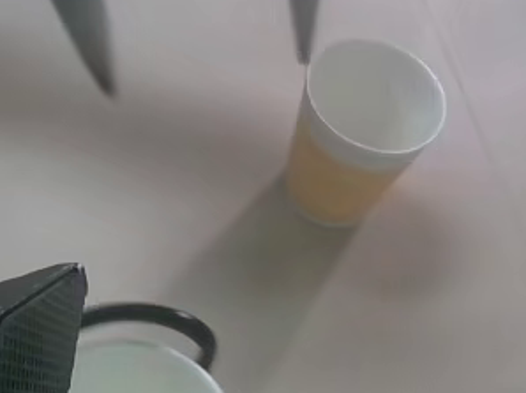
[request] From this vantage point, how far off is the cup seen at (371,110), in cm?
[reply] 37.0 cm.
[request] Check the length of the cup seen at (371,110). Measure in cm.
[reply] 9.6 cm.
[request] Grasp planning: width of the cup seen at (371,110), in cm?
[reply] 6.5 cm.
